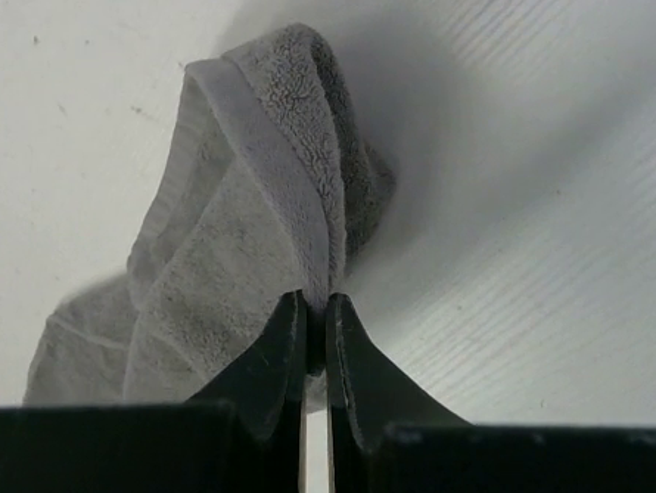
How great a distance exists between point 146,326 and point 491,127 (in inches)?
8.72

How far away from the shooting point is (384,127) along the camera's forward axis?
270 mm

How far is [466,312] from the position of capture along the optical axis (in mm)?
287

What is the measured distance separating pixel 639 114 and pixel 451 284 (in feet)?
0.362

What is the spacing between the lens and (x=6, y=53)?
0.351 metres

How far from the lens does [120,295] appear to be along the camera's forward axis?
1.250ft

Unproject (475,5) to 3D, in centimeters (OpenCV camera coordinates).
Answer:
(6.1, -9.9, 23.6)

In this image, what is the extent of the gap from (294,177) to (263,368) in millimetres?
77

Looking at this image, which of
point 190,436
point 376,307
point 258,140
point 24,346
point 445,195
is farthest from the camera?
point 24,346

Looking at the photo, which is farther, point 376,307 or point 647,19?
point 376,307

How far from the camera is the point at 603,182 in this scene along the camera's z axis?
241 mm

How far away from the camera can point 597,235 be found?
249mm

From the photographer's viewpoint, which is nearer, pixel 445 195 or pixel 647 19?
pixel 647 19

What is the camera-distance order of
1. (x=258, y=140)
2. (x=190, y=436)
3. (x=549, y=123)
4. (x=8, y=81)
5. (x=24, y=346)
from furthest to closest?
(x=24, y=346) → (x=8, y=81) → (x=549, y=123) → (x=258, y=140) → (x=190, y=436)

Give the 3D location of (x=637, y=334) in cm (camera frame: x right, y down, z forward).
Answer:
(13.7, 3.9, 25.8)

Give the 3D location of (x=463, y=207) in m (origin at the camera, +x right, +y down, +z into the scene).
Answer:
(0.063, -0.018, 0.269)

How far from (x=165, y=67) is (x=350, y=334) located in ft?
0.804

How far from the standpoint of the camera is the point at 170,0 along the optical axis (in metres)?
0.292

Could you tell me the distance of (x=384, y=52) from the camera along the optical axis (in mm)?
258

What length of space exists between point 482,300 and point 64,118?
26.7 cm

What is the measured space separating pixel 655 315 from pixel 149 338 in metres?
0.263

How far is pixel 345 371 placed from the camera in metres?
0.092

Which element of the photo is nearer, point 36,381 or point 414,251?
point 414,251
